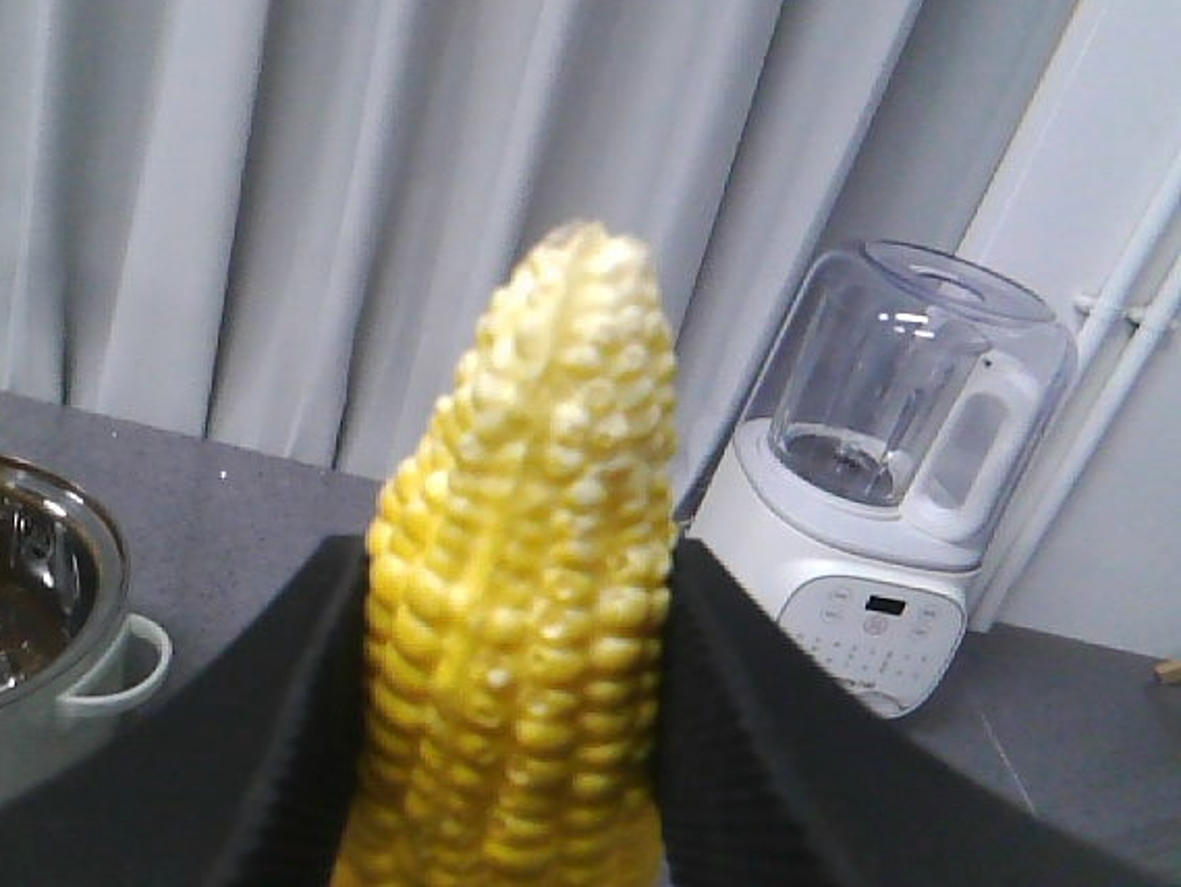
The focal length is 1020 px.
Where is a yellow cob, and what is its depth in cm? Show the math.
Position in the image: (524, 532)
Endpoints: (370, 550), (669, 562)
Size in the image = √((669 − 370)² + (562 − 550)²) = 299 px
Actual size ≈ 3.2 cm
Depth = focal length × actual size ÷ size in the image = 1020 × 3.2 ÷ 299 = 10.9 cm
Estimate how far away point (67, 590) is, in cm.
62.9
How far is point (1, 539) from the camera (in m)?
0.65
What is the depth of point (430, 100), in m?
0.86
